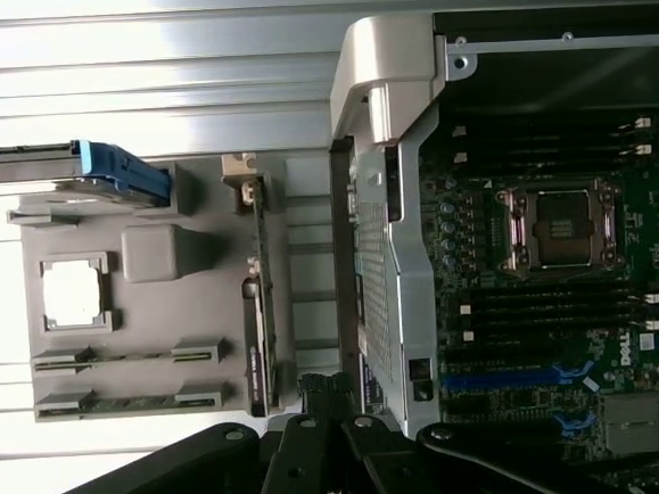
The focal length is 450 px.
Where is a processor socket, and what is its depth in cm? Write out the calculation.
Pixel: (560, 224)
Edges: (509, 231), (614, 223)
Size in pixels = sqrt((614 - 509)^2 + (231 - 223)^2) = 105 px
True size: about 8.5 cm
Distance from the camera = focal length * true size / size in pixels = 450 * 8.5 / 105 = 36.4 cm
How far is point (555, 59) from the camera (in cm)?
23.3
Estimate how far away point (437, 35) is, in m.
0.205
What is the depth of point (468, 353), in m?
0.356
